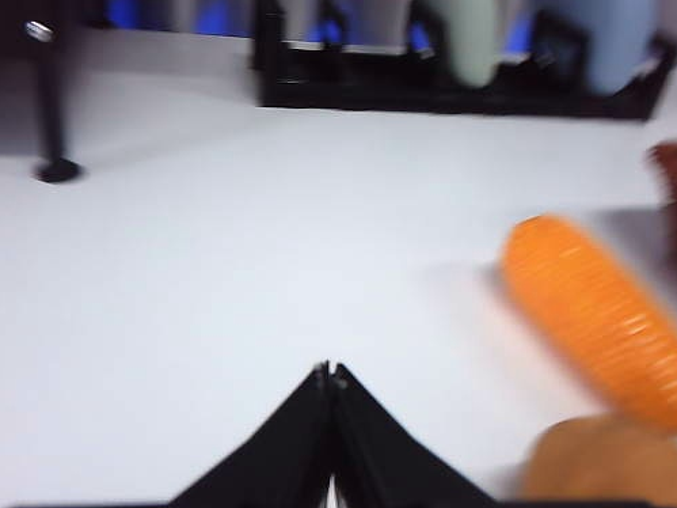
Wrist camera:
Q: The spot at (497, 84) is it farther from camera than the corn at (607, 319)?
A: Yes.
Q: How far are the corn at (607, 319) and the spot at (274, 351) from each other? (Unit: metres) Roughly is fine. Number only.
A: 0.15
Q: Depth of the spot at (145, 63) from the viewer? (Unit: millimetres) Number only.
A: 595
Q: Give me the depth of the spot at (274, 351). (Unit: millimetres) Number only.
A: 291
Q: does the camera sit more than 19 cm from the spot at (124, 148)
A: Yes.
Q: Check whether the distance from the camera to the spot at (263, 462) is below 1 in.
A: No.
